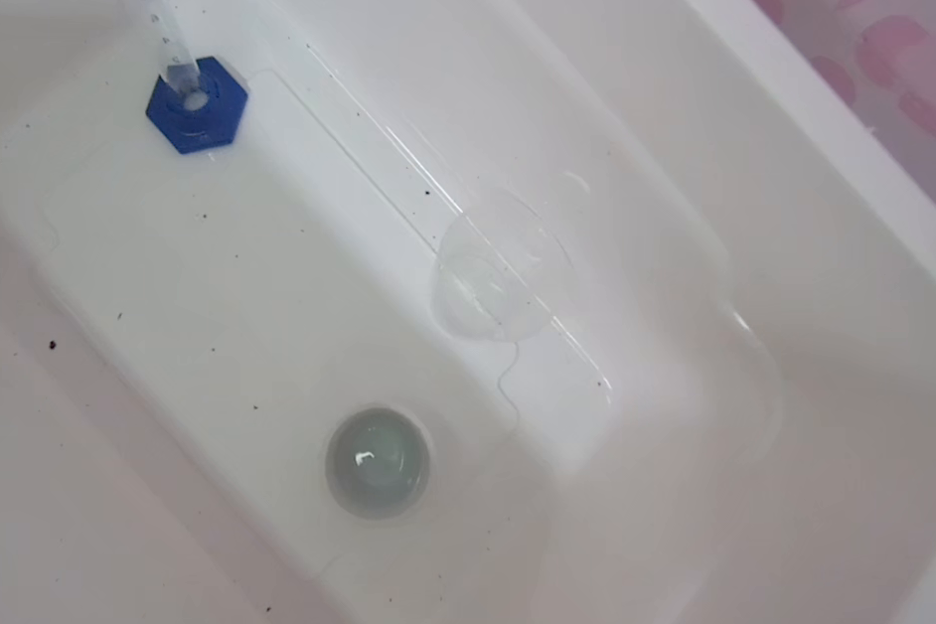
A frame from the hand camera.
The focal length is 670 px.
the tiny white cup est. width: 4.5cm
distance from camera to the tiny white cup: 29.4cm
